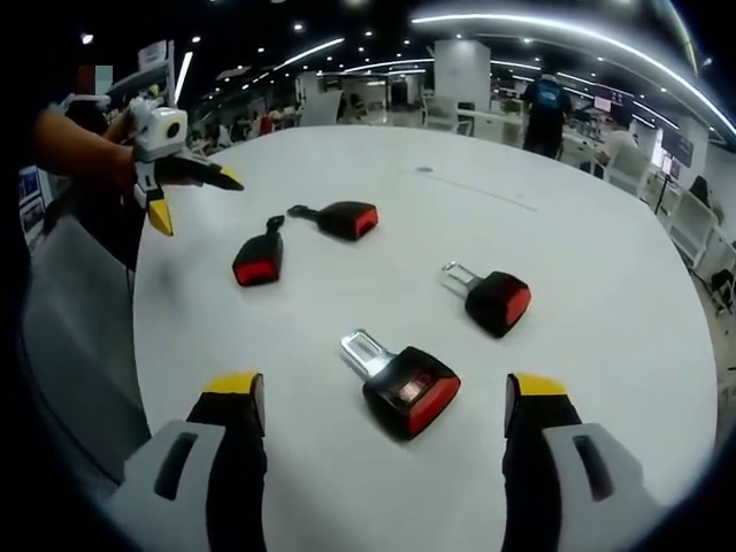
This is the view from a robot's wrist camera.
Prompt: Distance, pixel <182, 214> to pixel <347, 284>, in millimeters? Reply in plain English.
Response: The vector from pixel <182, 214> to pixel <347, 284> has a length of 563 mm.

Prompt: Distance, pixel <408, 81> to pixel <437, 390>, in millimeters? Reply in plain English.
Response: The vector from pixel <408, 81> to pixel <437, 390> has a length of 5933 mm.

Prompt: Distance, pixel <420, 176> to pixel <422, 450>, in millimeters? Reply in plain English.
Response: The vector from pixel <420, 176> to pixel <422, 450> has a length of 473 mm.

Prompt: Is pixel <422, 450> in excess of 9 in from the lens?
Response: no

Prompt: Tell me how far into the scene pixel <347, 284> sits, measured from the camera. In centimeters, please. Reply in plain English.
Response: Measured from the camera, pixel <347, 284> is 24.1 cm away.

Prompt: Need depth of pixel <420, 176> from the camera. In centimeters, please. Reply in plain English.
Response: The camera is separated from pixel <420, 176> by 47.3 cm.

